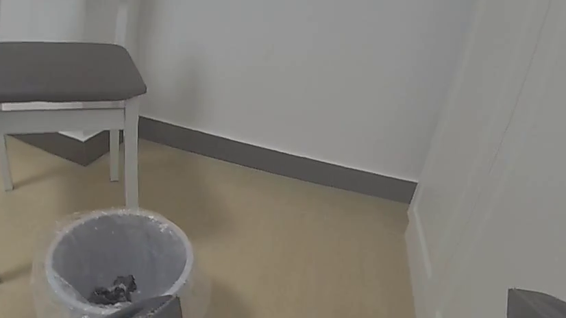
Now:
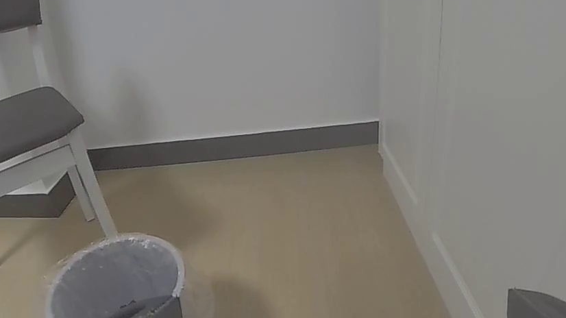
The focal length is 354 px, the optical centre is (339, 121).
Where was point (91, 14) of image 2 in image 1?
out of view
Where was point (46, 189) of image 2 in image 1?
[84, 137]
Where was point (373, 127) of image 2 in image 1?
[410, 188]
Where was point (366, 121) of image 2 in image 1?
[405, 180]
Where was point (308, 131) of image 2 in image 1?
[345, 170]
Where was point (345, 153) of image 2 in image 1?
[375, 204]
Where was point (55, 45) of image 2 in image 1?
[139, 9]
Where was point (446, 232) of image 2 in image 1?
[451, 315]
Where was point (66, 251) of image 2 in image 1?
[84, 204]
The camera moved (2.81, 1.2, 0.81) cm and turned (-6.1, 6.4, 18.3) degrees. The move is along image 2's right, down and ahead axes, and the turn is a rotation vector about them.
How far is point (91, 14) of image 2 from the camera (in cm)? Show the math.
Match in image 1: out of view, so can't triangulate
Estimated depth ≈ 97.6 cm
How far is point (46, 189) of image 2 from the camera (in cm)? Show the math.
Match in image 1: (84, 137)
Lens distortion: too large to triangulate
Estimated depth ≈ 89.4 cm
